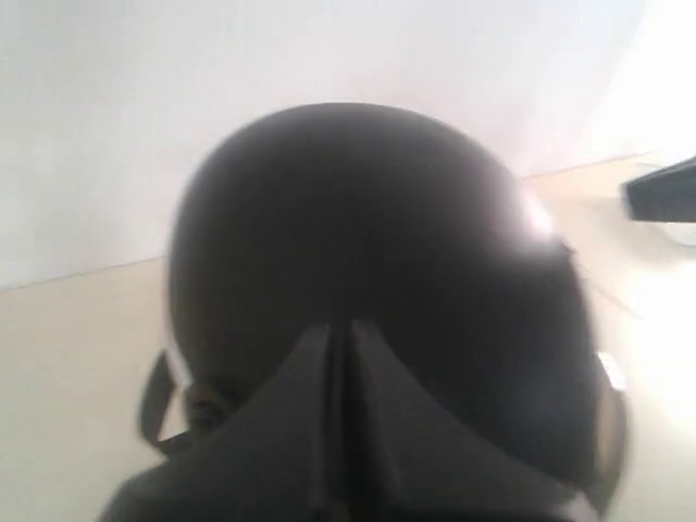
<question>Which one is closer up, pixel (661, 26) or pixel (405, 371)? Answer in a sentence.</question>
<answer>When pixel (661, 26) and pixel (405, 371) are compared by distance to the camera, the closer is pixel (405, 371).</answer>
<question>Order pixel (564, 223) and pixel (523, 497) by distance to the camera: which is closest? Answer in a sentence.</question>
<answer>Between pixel (564, 223) and pixel (523, 497), the lens is nearest to pixel (523, 497).</answer>
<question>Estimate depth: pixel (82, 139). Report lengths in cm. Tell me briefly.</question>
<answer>From the lens, pixel (82, 139) is about 58.3 cm away.</answer>
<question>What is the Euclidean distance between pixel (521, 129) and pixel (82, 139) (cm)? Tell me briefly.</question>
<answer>The distance from pixel (521, 129) to pixel (82, 139) is 79.8 cm.</answer>
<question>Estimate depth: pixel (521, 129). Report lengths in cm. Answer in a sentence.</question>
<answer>From where the picture was taken, pixel (521, 129) is about 106.1 cm away.</answer>
